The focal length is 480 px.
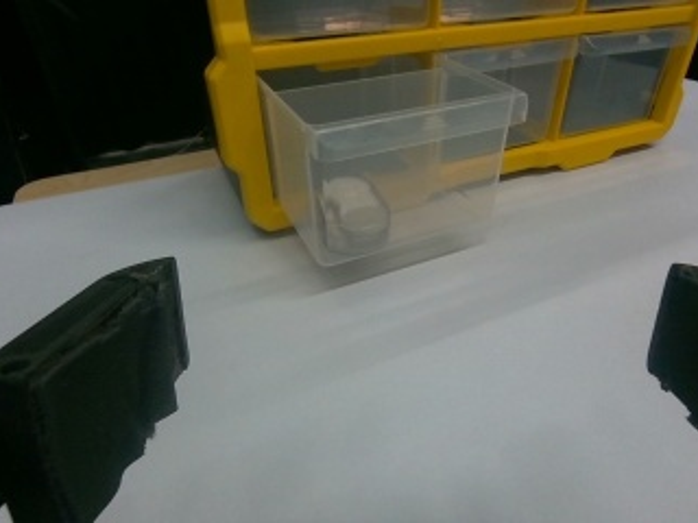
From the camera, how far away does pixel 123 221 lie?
0.359 m

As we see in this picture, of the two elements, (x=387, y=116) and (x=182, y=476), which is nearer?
(x=182, y=476)

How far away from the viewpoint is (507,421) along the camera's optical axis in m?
0.203

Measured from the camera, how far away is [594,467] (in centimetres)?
18.3

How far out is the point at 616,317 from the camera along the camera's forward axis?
0.251m

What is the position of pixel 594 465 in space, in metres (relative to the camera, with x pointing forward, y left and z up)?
(0.184, -0.098, -0.082)

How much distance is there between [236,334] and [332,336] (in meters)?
0.052

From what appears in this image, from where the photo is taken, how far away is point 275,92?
26.3 cm

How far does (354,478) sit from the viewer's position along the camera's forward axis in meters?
0.187

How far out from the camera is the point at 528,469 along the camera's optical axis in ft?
0.606

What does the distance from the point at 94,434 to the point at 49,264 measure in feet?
0.986

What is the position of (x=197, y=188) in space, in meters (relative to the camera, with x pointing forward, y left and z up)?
(0.398, 0.125, 0.060)

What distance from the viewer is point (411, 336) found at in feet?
0.815

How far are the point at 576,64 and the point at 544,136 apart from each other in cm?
5.8

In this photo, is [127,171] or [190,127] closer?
[127,171]

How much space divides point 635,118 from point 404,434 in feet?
1.239

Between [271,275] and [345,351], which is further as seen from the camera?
[271,275]
